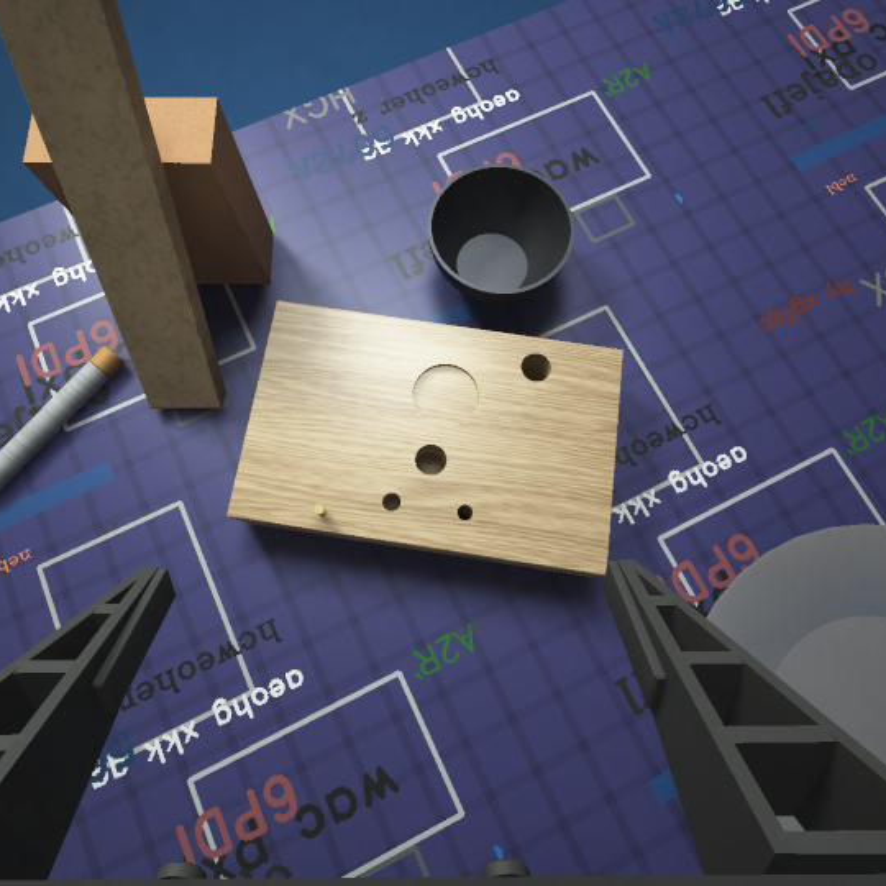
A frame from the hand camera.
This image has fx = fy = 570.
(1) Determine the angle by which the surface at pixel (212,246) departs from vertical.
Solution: 0°
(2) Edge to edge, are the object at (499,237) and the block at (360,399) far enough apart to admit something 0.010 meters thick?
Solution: yes
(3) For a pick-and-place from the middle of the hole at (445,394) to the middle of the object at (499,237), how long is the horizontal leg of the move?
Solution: 0.106 meters
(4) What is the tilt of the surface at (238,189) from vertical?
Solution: 0°
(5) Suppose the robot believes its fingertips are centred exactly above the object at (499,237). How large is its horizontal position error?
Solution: 0.208 meters
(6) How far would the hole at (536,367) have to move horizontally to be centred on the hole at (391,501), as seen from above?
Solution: 0.110 meters
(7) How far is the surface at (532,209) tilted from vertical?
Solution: 23°
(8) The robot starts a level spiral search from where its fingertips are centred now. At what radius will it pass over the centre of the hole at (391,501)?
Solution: 0.041 meters
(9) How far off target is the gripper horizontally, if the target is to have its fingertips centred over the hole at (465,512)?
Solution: 0.047 meters
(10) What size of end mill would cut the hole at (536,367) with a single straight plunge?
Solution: 0.017 meters
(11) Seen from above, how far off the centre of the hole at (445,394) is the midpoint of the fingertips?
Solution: 0.102 meters
